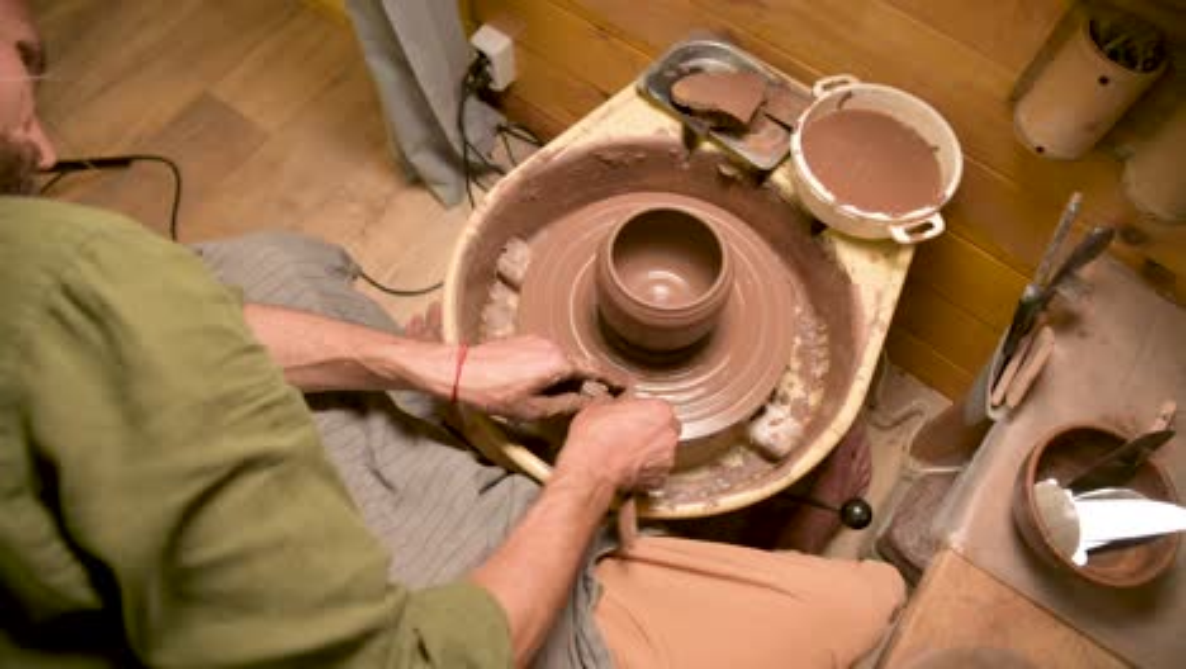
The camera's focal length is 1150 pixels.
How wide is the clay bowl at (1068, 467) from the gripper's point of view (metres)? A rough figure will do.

0.17 metres

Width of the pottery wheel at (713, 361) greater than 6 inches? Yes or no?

Yes

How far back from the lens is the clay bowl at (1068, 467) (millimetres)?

1164 millimetres

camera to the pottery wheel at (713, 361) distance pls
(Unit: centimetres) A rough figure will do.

130 centimetres

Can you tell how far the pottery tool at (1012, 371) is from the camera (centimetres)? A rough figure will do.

118 centimetres

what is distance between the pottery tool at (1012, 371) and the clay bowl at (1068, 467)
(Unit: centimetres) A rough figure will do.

11 centimetres

